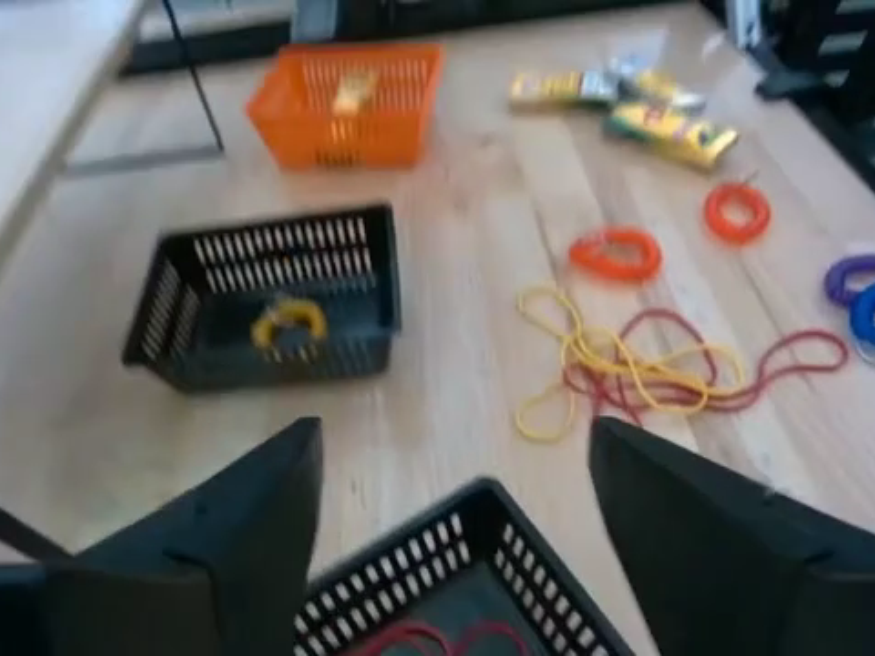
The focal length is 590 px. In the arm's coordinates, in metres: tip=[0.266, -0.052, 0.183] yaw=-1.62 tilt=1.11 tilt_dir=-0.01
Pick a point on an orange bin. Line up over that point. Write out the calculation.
Orange bin: pixel (312, 137)
Where the gripper would land: below the image
Offset right in the image ≈ -0.097 m
Offset up in the image ≈ 0.399 m
Image right, in the arm's axes = (cos(yaw), sin(yaw)) = (cos(-1.62), sin(-1.62)) = (-0.049, -0.999)
Image up, in the arm's axes = (-sin(yaw), cos(yaw)) = (0.999, -0.049)
Move = offset right · image right + offset up · image up = -0.097 · (-0.049, -0.999) + 0.399 · (0.999, -0.049) = (0.403, 0.077) m
Target = tip + move = (0.266, -0.052) + (0.403, 0.077) = (0.669, 0.025) m
Length of the move = √(0.403² + 0.077²) = 0.410 m
Lined up already (within 0.02 m)? 0.410 ≥ 0.02, so no
